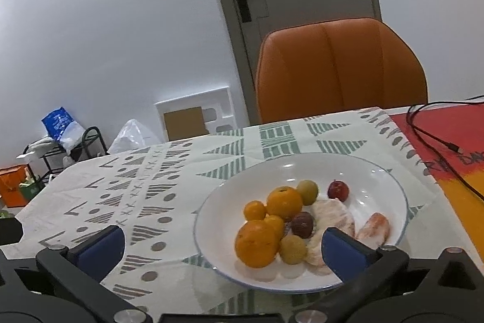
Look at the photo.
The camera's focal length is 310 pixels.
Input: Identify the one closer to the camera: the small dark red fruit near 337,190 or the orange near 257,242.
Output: the orange
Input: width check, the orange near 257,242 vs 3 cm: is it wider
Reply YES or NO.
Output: YES
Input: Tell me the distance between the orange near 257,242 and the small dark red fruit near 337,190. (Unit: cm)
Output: around 11.5 cm
